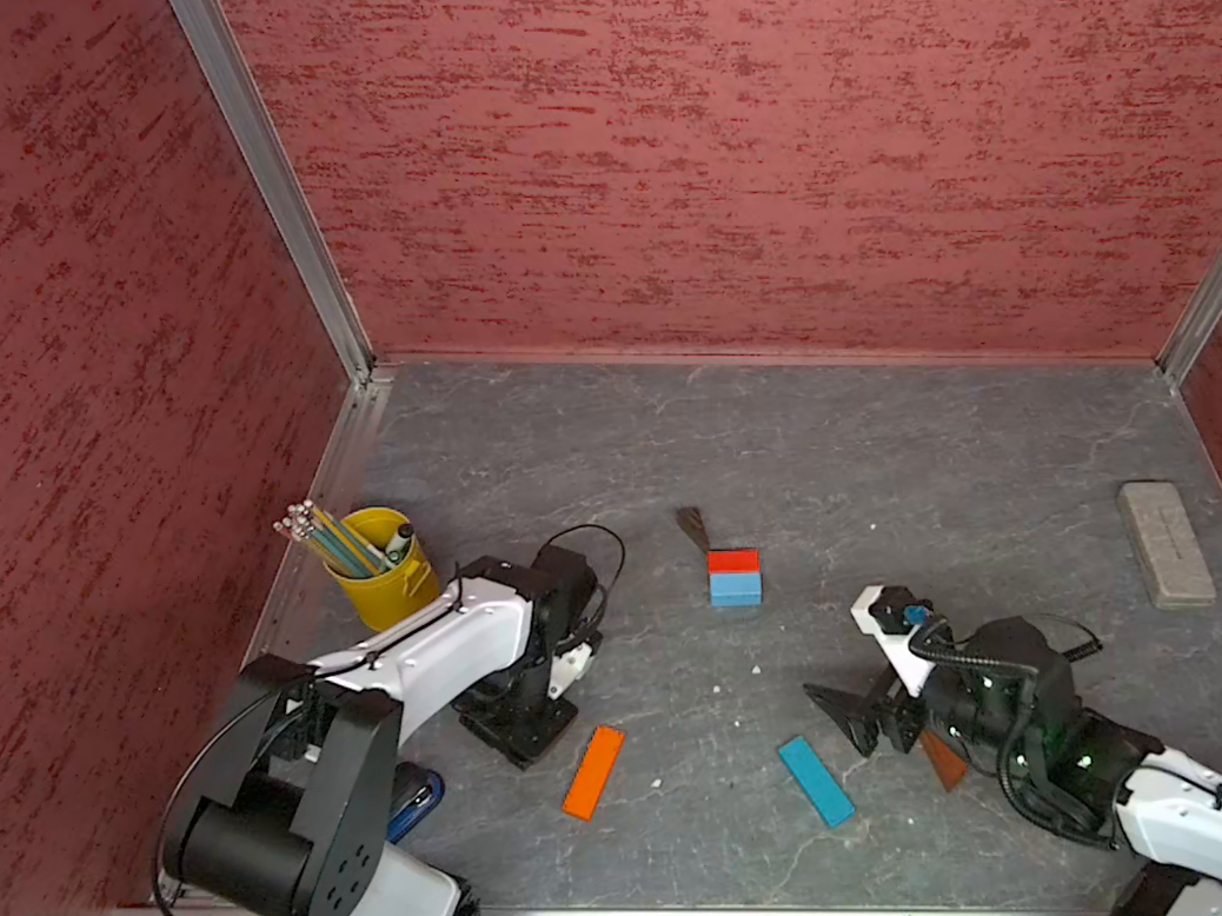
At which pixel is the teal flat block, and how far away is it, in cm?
(829, 796), 84.7 cm
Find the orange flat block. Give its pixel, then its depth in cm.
(595, 768), 86.3 cm
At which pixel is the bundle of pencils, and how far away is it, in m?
(304, 520), 0.843 m
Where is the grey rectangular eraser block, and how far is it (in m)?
(1167, 543), 1.013 m
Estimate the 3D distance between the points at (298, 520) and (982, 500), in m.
0.785
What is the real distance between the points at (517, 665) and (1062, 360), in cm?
92.4
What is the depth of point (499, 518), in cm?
106.0
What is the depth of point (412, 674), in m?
0.514
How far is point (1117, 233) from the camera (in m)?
1.095
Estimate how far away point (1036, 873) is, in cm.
81.3
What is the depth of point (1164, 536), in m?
1.015
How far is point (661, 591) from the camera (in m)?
0.999
